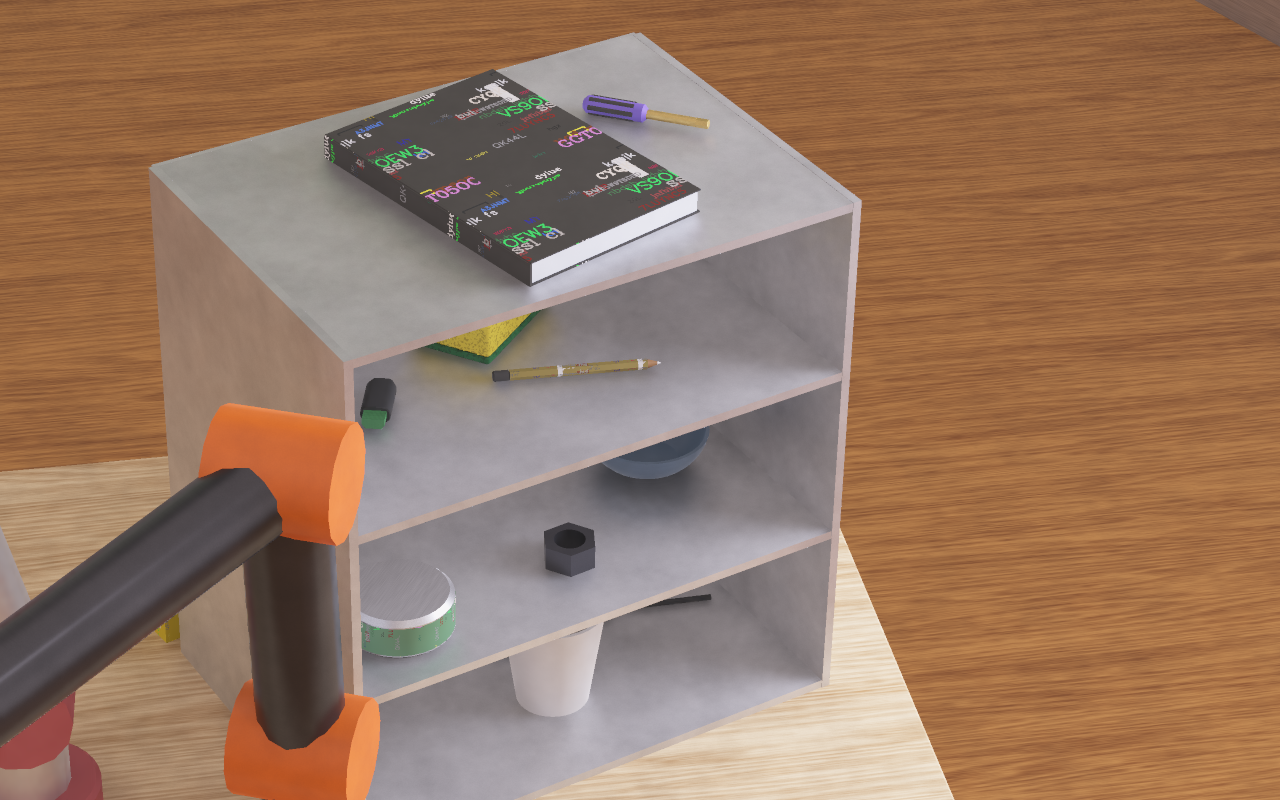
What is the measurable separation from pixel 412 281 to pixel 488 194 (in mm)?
105

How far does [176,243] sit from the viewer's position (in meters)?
2.54

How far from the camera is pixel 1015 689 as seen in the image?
12.967ft

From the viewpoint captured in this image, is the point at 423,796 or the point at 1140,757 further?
the point at 1140,757

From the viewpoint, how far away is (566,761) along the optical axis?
2.68 m

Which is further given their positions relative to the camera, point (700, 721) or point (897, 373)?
point (897, 373)

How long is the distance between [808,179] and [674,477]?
0.32 meters

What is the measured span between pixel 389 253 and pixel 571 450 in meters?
0.20

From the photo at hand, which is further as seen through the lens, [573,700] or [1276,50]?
[1276,50]

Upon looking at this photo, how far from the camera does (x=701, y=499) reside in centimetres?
272.0

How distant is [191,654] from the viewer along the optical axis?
109.25 inches

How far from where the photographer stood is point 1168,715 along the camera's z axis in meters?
3.92

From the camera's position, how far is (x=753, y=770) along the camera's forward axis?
2.69 metres

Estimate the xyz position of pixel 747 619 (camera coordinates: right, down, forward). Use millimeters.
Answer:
(89, 183, 2836)

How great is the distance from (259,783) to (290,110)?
273.5 centimetres

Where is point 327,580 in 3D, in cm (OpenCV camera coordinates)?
(-21.4, 12.4, 233.7)

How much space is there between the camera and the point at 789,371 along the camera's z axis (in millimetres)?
2604

